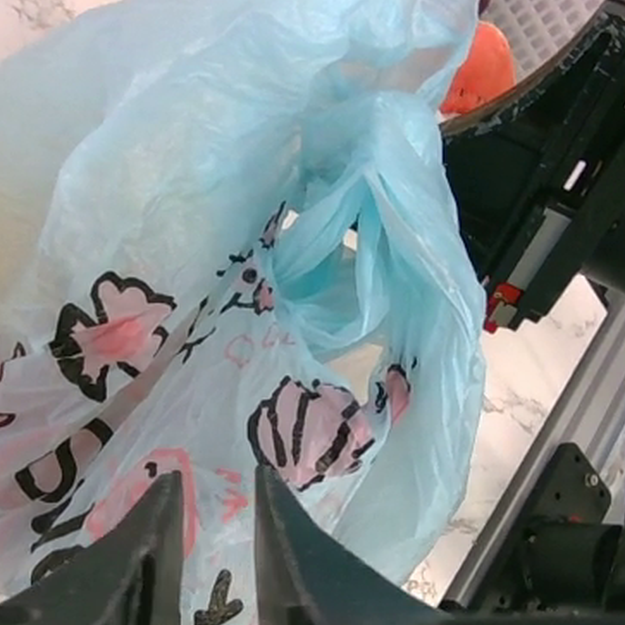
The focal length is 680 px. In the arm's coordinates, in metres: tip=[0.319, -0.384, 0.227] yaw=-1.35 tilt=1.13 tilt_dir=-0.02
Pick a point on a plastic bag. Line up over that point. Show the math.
Plastic bag: at (38, 286)
Where the gripper would land: (23, 512)
Gap right in the picture ≈ -0.030 m, after correcting for the viewing angle (in raw pixels, the point is right of the landing spot)
Gap up in the picture ≈ 0.059 m
Picture right, in the arm's axes = (cos(yaw), sin(yaw)) = (cos(-1.35), sin(-1.35)) = (0.219, -0.976)
Picture up, in the arm's axes = (-sin(yaw), cos(yaw)) = (0.976, 0.219)
Move = gap right * picture right + gap up * picture up = -0.030 * (0.219, -0.976) + 0.059 * (0.976, 0.219) = (0.051, 0.042) m
New position = tip + move = (0.319, -0.384) + (0.051, 0.042) = (0.370, -0.342) m
Distance to move = sqrt(0.051^2 + 0.042^2) = 0.066 m
Lined up before the move (within 0.02 m)? 0.066 >= 0.02, so no
